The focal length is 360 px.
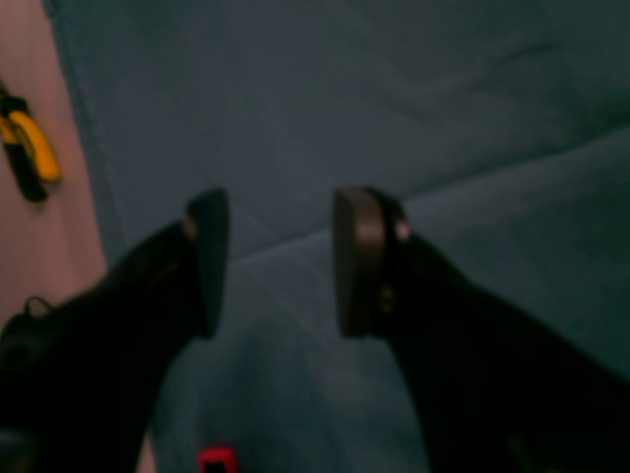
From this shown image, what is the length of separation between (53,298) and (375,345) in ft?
1.136

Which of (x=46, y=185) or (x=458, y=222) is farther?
(x=46, y=185)

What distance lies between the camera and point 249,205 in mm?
223

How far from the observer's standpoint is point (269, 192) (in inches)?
8.47

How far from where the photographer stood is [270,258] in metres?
0.218

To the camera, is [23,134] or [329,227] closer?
[329,227]

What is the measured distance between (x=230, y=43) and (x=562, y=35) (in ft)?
0.567

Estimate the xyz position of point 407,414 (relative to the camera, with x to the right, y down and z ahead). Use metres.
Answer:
(0.046, 0.090, 0.183)

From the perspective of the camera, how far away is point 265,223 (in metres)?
0.218

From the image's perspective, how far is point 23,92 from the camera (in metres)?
0.356

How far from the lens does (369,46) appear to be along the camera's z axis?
7.04 inches

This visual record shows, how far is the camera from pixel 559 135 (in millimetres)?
145

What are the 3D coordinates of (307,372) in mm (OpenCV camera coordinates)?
(-5, 81, 210)

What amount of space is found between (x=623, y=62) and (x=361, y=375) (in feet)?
0.567

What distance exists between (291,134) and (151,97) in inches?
5.18

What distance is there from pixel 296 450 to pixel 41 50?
0.426m

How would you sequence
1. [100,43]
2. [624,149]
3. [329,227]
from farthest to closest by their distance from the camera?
[100,43] > [329,227] > [624,149]

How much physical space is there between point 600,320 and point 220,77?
23.3 centimetres

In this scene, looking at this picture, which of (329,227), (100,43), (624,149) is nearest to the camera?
(624,149)

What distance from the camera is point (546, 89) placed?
14.6 centimetres

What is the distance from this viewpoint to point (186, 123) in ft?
0.802

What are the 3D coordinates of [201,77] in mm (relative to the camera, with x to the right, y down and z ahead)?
(-76, -106, 235)

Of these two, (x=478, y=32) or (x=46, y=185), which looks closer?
(x=478, y=32)
